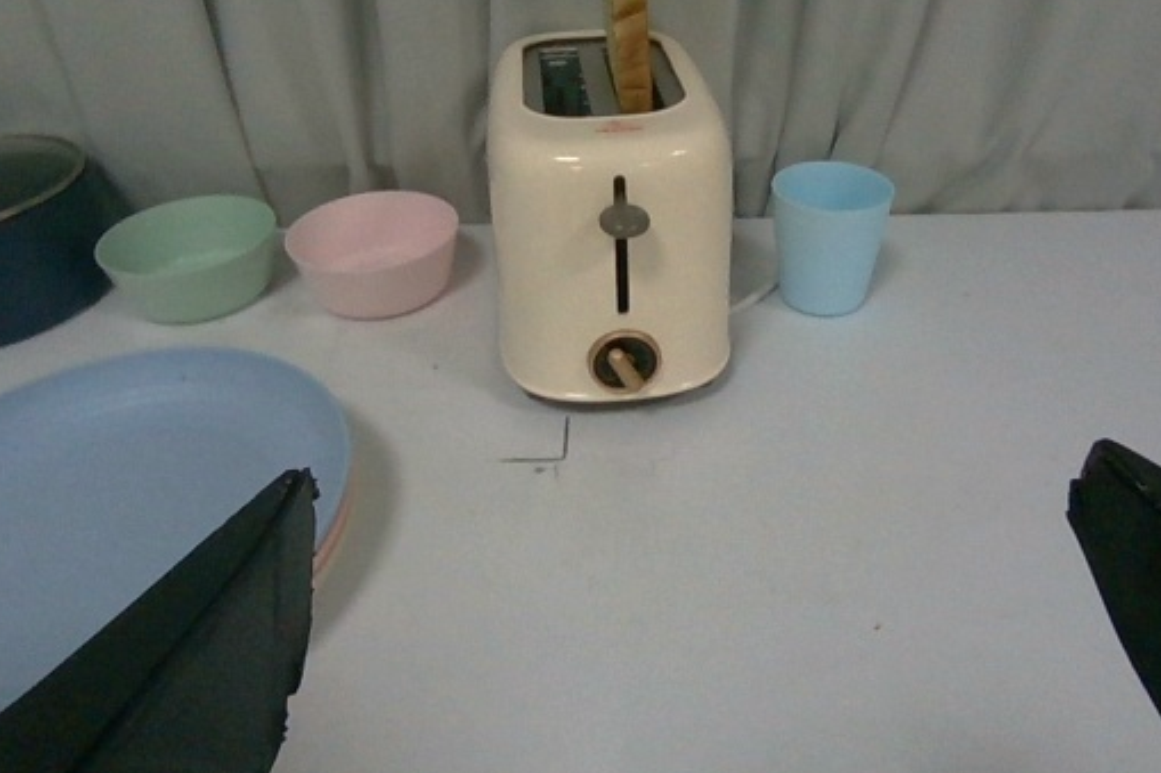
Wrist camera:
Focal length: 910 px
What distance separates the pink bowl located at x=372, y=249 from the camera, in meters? Around 0.67 m.
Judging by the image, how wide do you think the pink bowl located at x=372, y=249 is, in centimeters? Around 11 cm, I'd say.
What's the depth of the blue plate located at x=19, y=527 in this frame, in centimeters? The depth is 44 cm.
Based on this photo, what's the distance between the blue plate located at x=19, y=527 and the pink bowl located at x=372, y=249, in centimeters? approx 30 cm
